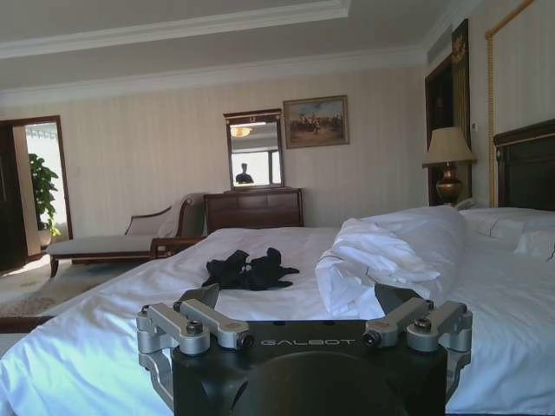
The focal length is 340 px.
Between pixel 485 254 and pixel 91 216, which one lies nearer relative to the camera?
pixel 485 254

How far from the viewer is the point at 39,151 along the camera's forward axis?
474.0 centimetres

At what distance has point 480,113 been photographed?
2727 millimetres

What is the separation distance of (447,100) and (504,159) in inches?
69.48

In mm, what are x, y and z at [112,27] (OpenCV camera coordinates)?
(-1597, -1783, 3272)

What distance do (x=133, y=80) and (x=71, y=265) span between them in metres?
2.56

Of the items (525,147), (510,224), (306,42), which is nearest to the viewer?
(510,224)

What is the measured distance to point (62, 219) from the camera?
5365 millimetres

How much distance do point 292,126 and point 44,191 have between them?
13.956 ft

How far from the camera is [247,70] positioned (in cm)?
421.7

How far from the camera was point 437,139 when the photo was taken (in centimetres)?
285.4

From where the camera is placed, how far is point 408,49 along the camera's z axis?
3996 millimetres

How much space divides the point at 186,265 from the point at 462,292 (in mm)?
1005

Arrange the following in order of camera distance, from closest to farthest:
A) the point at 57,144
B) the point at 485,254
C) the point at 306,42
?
the point at 485,254, the point at 306,42, the point at 57,144

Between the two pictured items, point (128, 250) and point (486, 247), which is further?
point (128, 250)

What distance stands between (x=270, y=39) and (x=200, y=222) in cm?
220.6

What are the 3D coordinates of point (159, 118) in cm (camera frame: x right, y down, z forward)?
(-152.8, -120.5, 438.1)

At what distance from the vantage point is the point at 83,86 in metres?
4.44

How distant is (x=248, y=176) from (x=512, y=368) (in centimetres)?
374.9

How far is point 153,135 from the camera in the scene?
4407mm

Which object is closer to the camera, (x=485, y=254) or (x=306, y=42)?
(x=485, y=254)

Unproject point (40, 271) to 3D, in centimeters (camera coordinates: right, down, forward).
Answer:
(-294.3, 74.1, 420.1)

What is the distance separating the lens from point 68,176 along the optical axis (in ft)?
14.97
